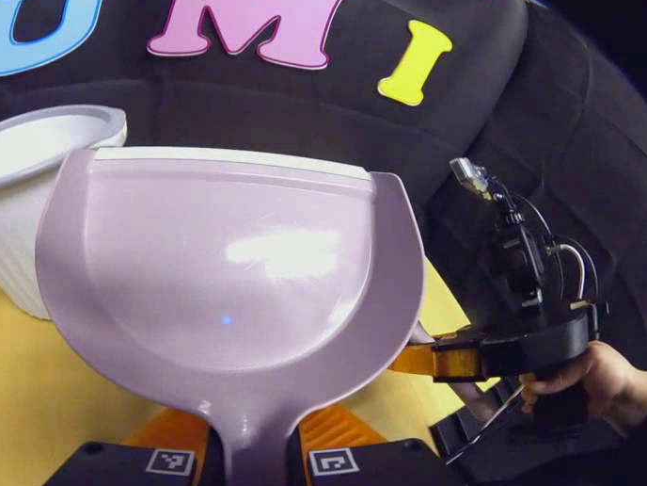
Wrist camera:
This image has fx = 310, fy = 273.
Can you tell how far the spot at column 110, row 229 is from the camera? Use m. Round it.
0.11 metres
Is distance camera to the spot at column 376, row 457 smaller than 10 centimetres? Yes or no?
yes
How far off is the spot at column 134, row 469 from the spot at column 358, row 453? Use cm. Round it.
6 centimetres
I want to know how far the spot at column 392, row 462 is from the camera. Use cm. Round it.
6 centimetres
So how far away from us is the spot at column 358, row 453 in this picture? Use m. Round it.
0.07 metres
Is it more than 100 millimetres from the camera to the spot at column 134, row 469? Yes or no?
no
